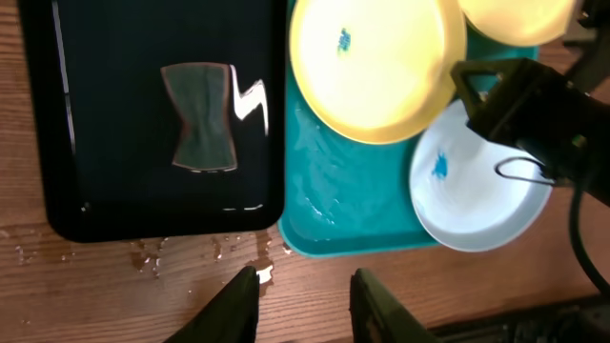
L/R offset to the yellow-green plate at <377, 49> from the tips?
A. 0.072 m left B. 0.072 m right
B
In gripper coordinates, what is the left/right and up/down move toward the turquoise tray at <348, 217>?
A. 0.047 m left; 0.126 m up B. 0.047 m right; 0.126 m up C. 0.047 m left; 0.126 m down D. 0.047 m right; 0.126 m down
D
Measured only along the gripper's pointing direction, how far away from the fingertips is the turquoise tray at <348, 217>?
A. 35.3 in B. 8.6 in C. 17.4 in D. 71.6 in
B
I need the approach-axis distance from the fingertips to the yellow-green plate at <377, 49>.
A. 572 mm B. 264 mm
B
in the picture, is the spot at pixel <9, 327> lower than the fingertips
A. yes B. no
A
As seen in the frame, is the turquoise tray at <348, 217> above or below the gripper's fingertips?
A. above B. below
A
